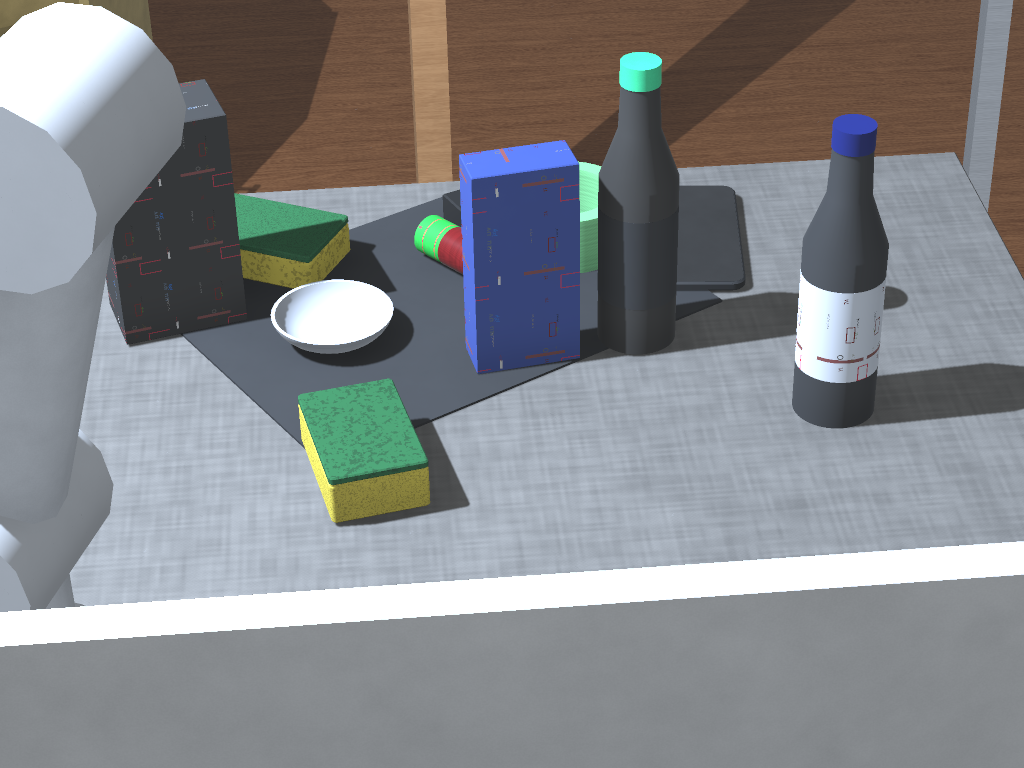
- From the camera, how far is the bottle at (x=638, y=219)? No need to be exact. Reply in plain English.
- Roughly 1.6 meters.
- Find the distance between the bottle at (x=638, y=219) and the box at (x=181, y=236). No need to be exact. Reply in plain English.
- Estimated: 0.3 meters.
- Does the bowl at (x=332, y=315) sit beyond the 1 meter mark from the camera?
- Yes
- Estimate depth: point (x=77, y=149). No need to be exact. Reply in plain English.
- Roughly 1.0 meters.
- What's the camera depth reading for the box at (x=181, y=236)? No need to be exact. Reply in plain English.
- It's about 1.6 meters away.
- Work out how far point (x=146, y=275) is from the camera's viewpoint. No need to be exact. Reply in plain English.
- The depth is 1.6 meters.
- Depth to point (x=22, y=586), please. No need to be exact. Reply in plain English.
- Approximately 1.2 meters.
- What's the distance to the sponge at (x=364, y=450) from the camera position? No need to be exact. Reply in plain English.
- It's about 1.5 meters away.
